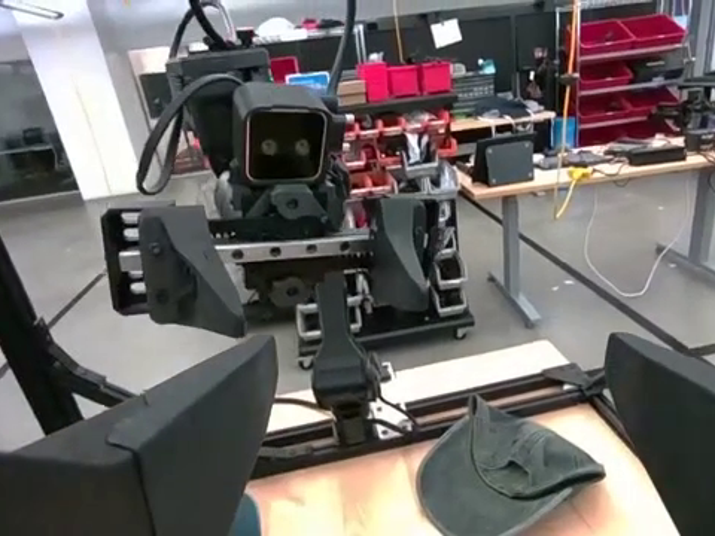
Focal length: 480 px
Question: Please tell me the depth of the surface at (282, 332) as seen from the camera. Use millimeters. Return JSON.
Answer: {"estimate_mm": 2806}

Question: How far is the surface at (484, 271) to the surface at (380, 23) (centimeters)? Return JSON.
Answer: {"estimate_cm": 309}

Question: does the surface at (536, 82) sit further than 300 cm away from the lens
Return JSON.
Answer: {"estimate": true}

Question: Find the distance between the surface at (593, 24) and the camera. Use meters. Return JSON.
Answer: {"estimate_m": 4.76}

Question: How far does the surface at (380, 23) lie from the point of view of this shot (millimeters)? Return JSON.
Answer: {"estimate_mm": 4890}

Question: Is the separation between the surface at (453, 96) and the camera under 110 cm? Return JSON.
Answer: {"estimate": false}

